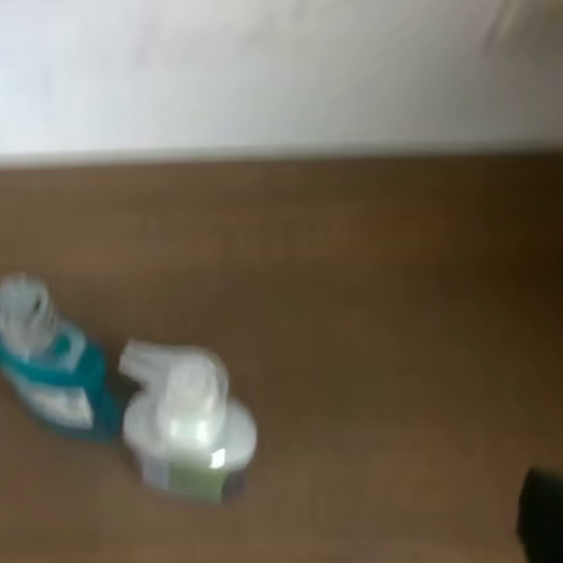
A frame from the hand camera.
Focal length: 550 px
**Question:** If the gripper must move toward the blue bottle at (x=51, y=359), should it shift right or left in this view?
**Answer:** left

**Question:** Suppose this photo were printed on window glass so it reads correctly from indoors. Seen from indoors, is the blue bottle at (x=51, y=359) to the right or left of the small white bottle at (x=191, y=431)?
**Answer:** left

